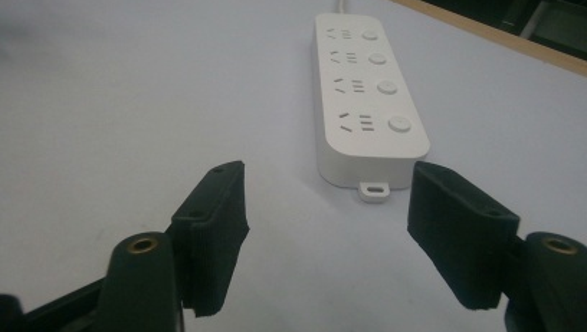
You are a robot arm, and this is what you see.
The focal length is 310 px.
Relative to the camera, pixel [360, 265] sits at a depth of 6.9 inches.
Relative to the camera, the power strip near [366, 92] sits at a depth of 9.0 inches.
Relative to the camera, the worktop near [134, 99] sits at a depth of 10.0 inches.
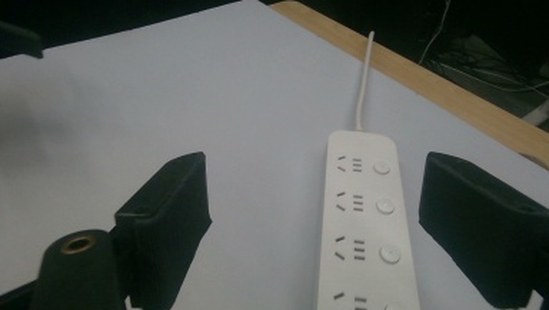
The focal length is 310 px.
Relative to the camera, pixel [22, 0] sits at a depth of 18.6 inches.
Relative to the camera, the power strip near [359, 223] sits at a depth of 9.5 inches.
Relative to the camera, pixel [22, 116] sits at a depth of 14.5 inches.
